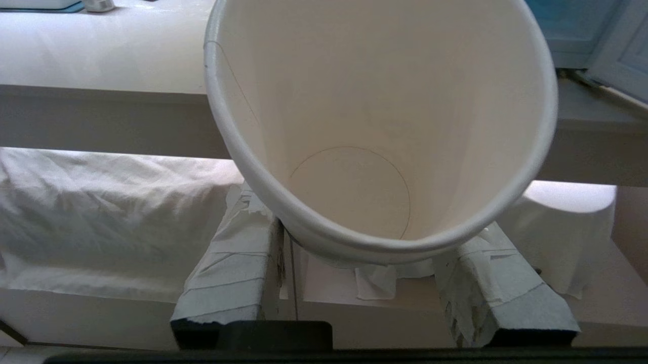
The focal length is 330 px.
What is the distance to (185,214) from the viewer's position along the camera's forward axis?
2.294 ft

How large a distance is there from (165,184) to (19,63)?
0.330 metres

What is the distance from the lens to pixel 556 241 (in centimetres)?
65.5

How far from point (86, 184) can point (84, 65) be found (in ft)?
1.286

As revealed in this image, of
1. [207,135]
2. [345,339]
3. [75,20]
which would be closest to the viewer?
[207,135]

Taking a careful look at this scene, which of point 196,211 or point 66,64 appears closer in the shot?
point 66,64

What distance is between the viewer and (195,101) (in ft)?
1.302

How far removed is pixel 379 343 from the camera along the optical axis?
2.766ft

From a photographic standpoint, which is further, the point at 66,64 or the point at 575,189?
the point at 575,189

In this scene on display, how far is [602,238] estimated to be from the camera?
67.6 cm

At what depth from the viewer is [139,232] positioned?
72.5 centimetres

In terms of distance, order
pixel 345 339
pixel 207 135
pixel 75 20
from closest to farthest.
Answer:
pixel 207 135
pixel 75 20
pixel 345 339

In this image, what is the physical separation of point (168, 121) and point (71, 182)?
487 millimetres

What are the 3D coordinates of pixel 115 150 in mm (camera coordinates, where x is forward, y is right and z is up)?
(471, -305, 47)

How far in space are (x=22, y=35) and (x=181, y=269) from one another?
0.508 meters

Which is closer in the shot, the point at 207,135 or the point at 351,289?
the point at 207,135

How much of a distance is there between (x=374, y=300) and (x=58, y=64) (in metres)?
0.707

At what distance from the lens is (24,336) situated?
3.208 ft

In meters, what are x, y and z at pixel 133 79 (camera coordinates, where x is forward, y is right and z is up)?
(0.413, -0.245, 0.132)

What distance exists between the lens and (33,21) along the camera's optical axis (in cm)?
58.1

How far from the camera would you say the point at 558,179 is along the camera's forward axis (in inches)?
17.59

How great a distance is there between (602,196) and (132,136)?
83.7cm

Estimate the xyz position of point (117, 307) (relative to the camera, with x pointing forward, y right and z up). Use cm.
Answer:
(79.5, -51.1, -30.4)
